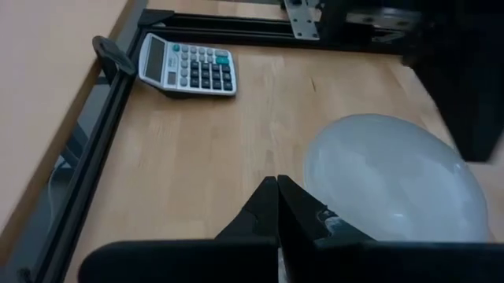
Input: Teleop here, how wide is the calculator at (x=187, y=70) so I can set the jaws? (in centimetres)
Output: 14.4
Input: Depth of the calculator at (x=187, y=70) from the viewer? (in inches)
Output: 15.4
